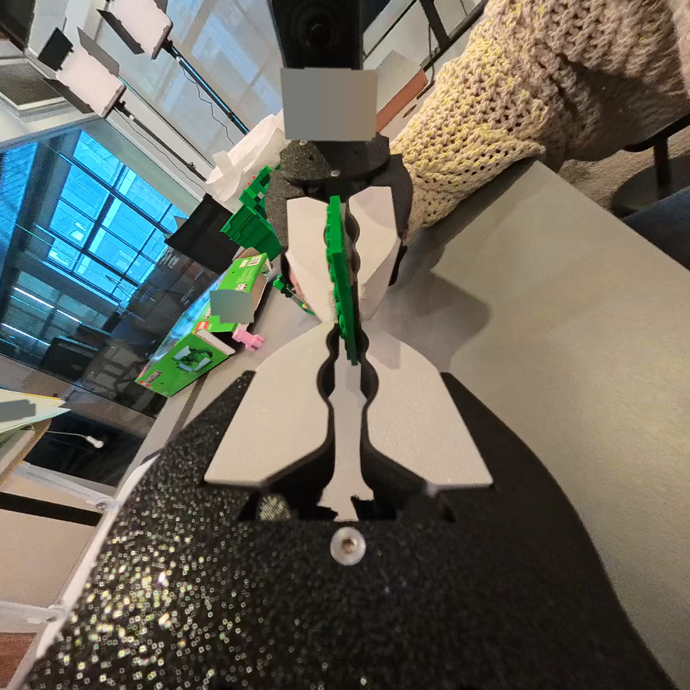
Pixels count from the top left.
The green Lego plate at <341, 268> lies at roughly 95 mm from the camera.
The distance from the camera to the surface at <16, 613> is 313 mm.
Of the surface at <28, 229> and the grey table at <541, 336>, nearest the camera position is the grey table at <541, 336>.
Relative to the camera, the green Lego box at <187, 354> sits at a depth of 524 mm.
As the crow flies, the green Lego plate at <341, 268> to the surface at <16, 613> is 521 mm.
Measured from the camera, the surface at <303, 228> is 169 mm away.
